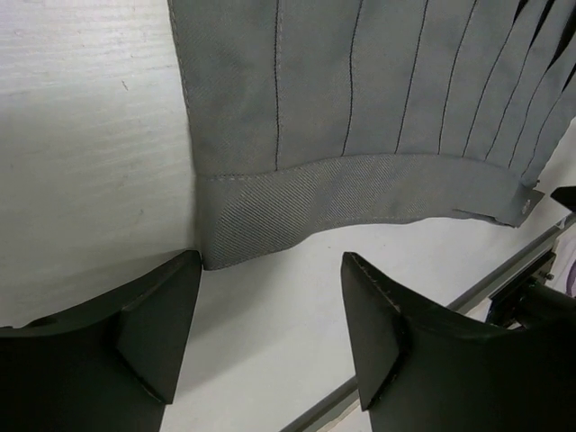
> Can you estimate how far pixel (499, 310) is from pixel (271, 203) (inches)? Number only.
16.1
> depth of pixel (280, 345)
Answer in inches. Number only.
8.2
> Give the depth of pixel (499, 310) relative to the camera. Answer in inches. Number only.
17.2
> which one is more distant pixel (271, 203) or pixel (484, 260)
pixel (484, 260)
